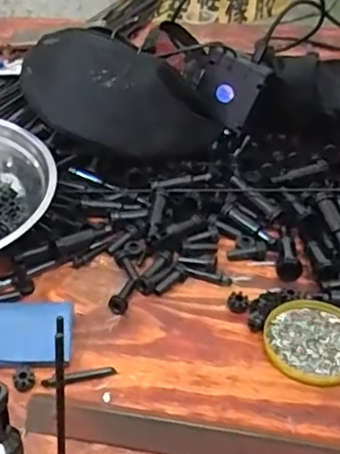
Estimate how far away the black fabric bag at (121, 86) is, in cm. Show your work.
Edges: (27, 52), (210, 146)
Actual span ~ 23.2 cm
Apparent span = sqrt((210 - 27)**2 + (146 - 52)**2) = 206 px
Focal length ~ 600 px
Distance = focal length * actual span / apparent span = 600 * 23.2 / 206 = 67.6 cm
